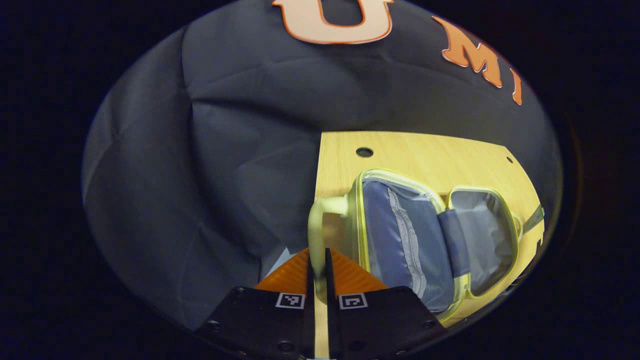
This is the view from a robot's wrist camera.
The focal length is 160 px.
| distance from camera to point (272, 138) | 19.4 inches |
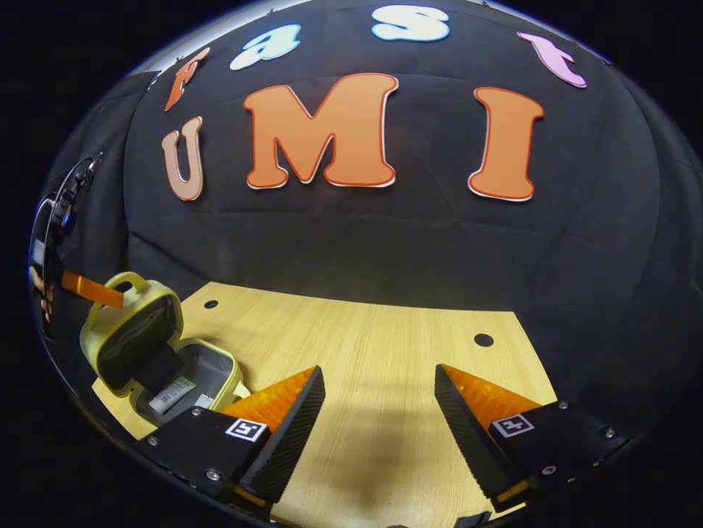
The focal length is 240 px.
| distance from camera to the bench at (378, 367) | 17.9 inches |
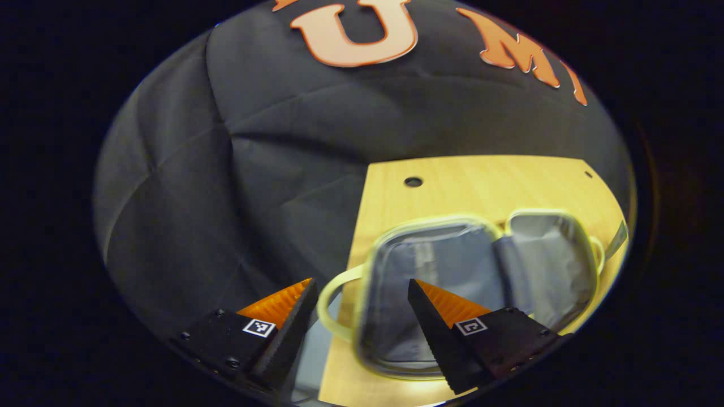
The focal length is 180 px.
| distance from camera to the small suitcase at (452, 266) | 9.4 inches |
